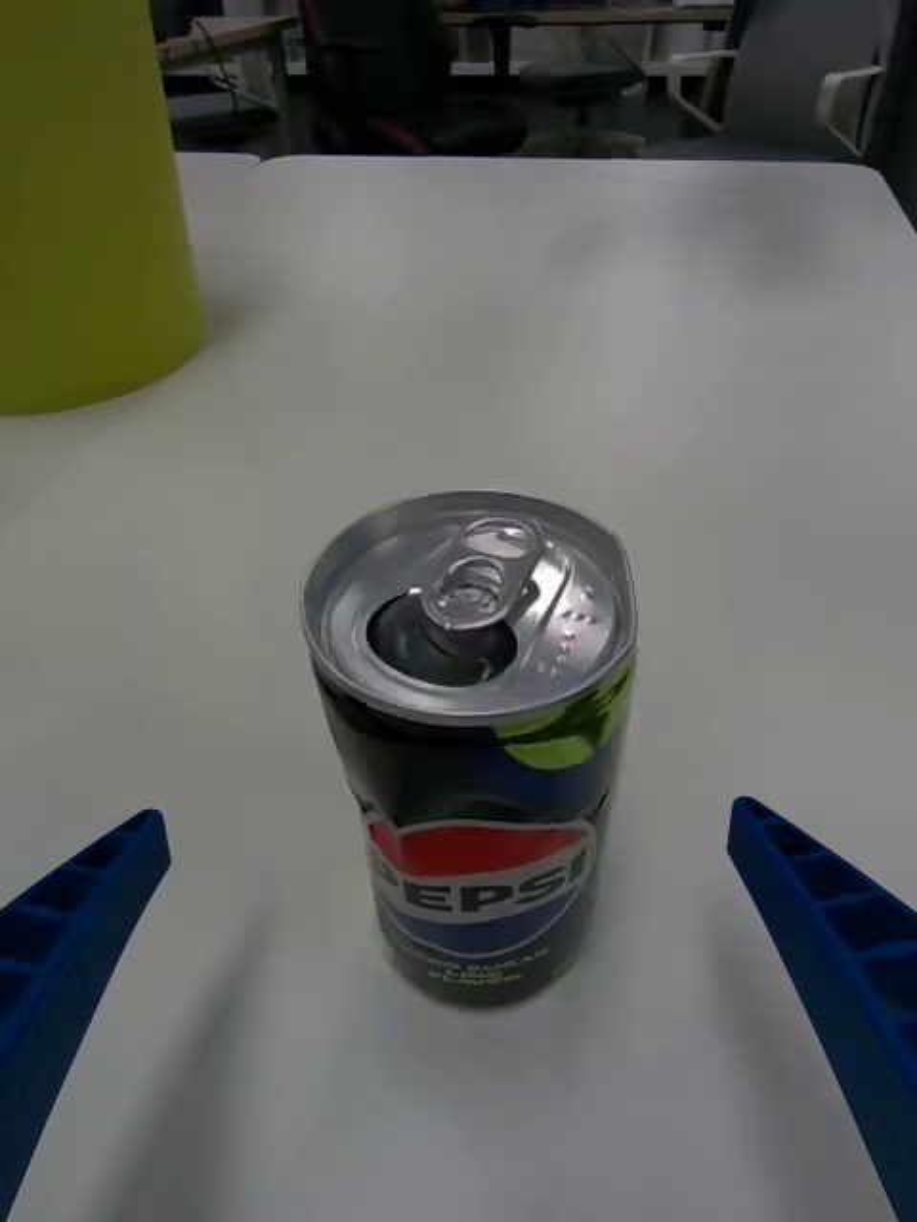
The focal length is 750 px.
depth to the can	105 millimetres
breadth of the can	47 millimetres
